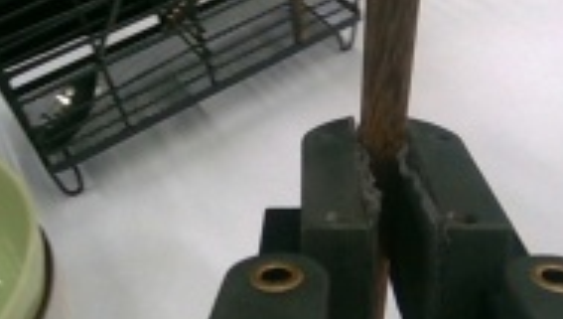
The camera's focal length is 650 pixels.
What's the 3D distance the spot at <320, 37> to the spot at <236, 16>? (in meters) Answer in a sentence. A straight line from the spot at <320, 37> to the spot at <236, 16> would be 0.082 m long.
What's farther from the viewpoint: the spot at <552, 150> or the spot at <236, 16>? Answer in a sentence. Between the spot at <552, 150> and the spot at <236, 16>, the greater distance from the camera belongs to the spot at <236, 16>.
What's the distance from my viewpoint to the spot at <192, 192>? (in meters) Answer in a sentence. The spot at <192, 192> sits 0.350 m from the camera.
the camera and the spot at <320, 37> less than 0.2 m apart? Nope.
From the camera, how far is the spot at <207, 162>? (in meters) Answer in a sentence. In this image, the depth of the spot at <207, 162> is roughly 0.363 m.
